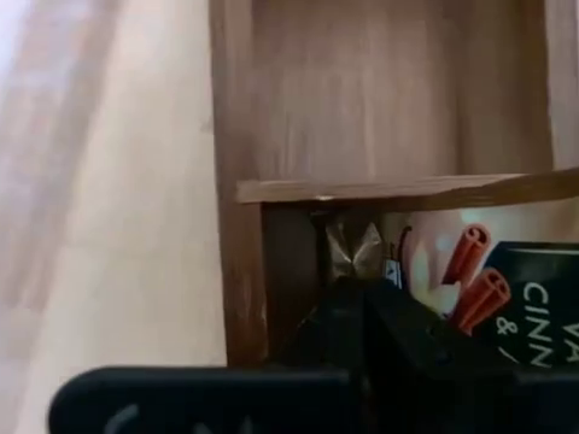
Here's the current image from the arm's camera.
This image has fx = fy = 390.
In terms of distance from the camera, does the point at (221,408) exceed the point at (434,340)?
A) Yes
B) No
B)

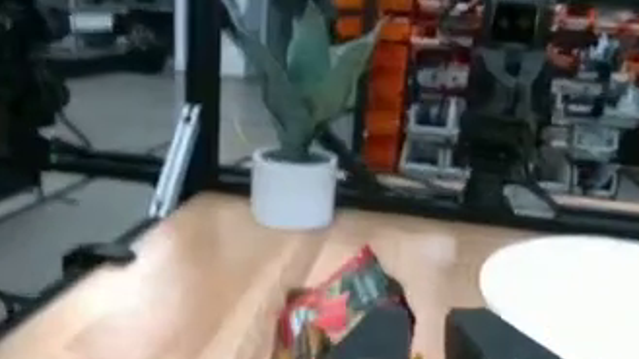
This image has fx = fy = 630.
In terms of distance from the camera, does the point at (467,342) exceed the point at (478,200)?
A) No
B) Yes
A)

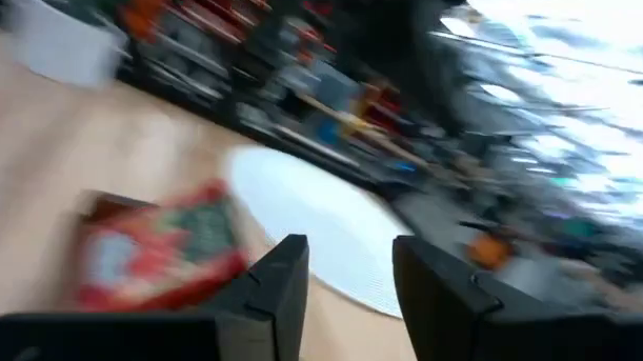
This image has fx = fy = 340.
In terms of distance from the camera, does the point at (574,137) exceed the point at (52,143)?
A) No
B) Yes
B)

